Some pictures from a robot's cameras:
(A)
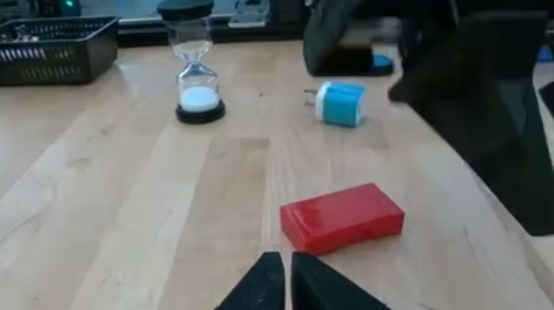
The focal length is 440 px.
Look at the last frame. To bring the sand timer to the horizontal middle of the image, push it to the right.
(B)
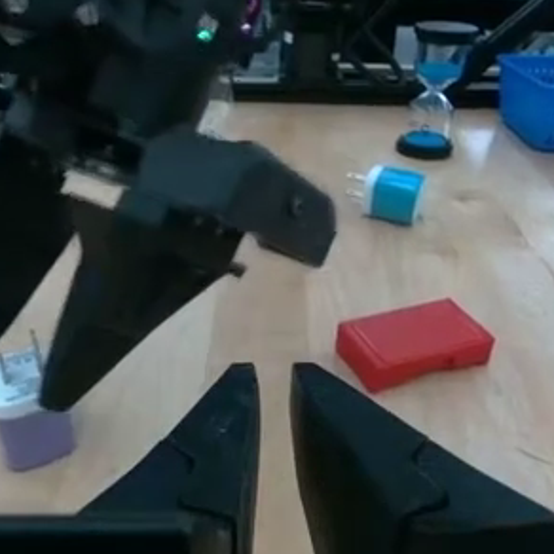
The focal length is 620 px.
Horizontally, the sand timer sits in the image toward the right.
